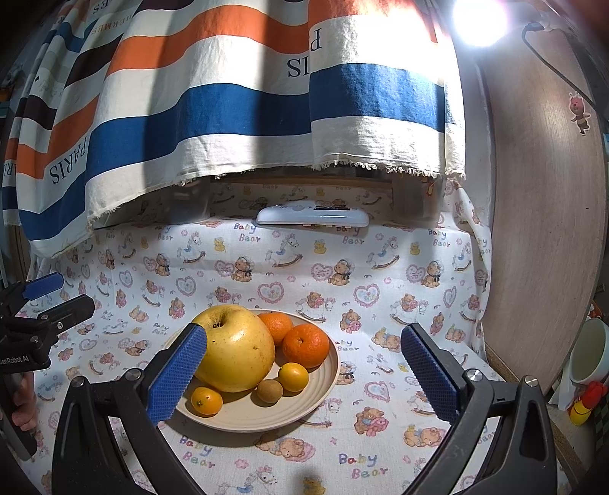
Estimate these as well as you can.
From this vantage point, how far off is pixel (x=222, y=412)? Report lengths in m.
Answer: Approximately 0.166 m.
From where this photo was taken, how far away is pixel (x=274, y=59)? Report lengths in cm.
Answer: Pixel (x=274, y=59) sits about 24.5 cm away.
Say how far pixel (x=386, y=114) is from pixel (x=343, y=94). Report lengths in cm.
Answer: Straight line: 4.8 cm.
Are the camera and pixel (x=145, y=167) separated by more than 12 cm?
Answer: yes
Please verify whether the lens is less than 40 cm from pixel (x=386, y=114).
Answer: yes
